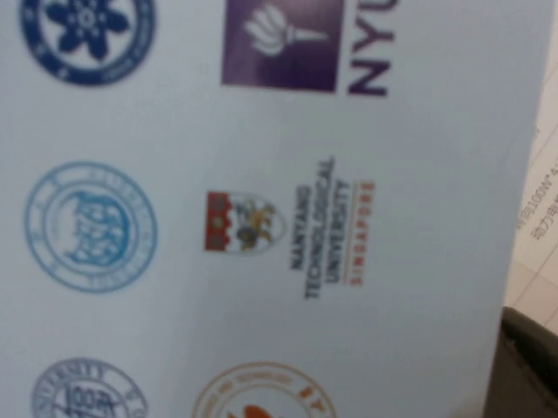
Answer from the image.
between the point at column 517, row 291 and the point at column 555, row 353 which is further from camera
The point at column 517, row 291
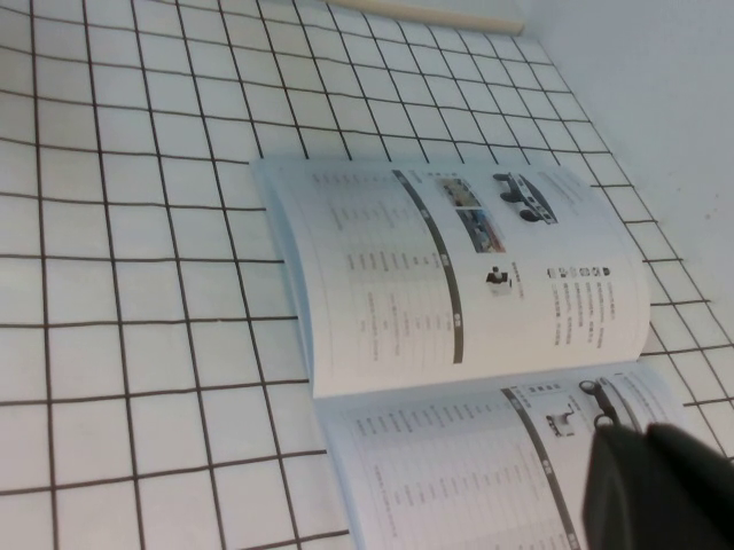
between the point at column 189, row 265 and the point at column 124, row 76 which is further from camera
The point at column 124, row 76
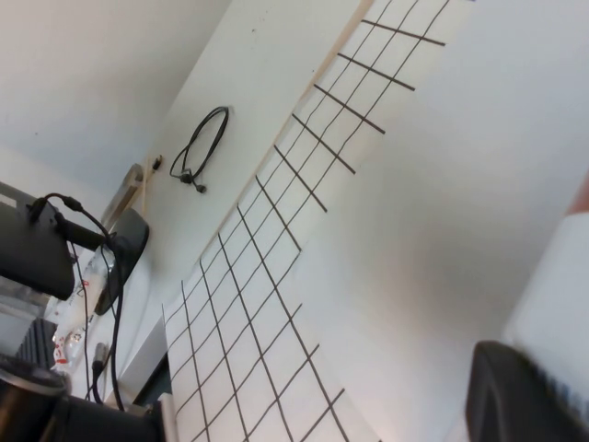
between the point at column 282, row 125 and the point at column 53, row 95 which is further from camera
The point at column 53, row 95
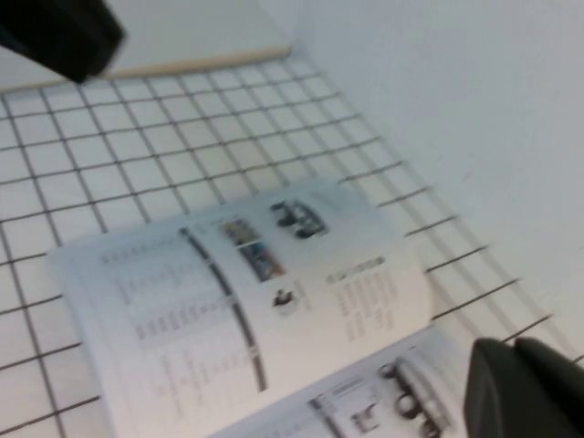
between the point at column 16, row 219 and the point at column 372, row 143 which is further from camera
The point at column 372, row 143
